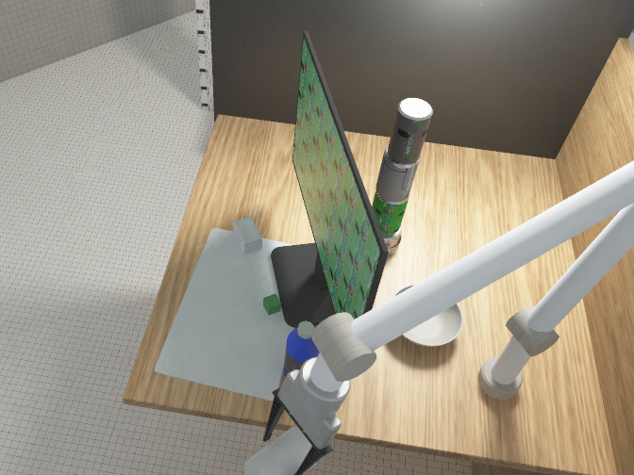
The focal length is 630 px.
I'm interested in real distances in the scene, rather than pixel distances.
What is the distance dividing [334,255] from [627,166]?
0.512 metres

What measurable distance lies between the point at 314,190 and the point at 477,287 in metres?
0.528

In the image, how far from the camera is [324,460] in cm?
208.2

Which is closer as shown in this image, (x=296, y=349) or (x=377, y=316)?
(x=377, y=316)

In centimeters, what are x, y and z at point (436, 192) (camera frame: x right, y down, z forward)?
(30.8, -11.6, 164.8)

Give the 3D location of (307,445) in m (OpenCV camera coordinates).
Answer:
(-0.016, 0.340, 1.027)

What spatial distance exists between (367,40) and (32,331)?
1.617m

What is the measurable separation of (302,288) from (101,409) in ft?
3.651

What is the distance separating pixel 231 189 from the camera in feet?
5.210

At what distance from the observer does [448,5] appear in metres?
1.461

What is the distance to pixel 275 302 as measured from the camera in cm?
134.4

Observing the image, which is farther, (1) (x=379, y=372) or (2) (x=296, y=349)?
(1) (x=379, y=372)

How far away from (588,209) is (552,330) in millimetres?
355

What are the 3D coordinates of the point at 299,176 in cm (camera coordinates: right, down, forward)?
(-4.0, -13.9, 143.3)

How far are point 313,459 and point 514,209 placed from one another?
0.945 m

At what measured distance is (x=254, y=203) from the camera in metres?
1.566

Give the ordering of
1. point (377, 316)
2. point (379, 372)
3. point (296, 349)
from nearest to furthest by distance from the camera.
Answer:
point (377, 316) → point (296, 349) → point (379, 372)

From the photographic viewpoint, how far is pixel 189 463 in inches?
79.82

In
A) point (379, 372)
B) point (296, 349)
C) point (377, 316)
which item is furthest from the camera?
point (379, 372)

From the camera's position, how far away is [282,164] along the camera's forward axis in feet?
5.461

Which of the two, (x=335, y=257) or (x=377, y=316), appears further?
(x=335, y=257)

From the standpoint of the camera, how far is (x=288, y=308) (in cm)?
135.9

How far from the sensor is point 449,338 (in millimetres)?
1332
